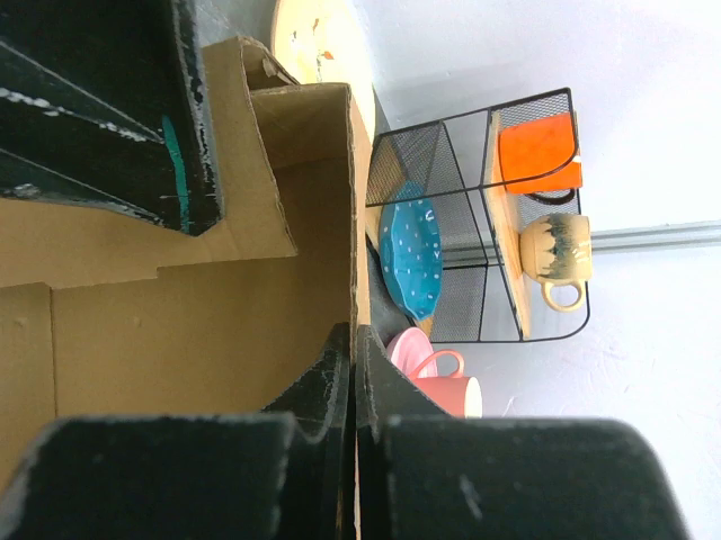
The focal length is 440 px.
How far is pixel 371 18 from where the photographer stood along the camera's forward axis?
583 millimetres

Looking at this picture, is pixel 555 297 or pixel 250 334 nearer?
pixel 250 334

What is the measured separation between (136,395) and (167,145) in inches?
5.56

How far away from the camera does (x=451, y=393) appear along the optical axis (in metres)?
0.552

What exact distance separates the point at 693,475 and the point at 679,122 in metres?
0.447

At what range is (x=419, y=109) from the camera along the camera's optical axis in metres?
0.670

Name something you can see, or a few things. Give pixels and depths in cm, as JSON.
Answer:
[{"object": "raised side wall", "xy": [227, 326], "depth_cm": 18.6}]

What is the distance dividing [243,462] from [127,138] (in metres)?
0.084

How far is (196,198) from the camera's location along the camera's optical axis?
11.6cm

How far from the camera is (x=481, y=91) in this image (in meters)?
0.623

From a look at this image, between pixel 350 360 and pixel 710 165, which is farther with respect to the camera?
pixel 710 165

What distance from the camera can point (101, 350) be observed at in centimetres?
20.2

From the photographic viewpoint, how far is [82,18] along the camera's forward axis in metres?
0.070

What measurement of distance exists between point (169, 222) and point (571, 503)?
0.382 feet

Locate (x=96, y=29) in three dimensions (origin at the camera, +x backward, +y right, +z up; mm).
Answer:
(-72, -43, 40)

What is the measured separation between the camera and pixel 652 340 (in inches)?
24.63

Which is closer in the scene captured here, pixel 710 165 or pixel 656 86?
pixel 656 86

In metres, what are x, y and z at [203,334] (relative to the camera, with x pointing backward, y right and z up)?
(-0.188, -0.066, -0.027)
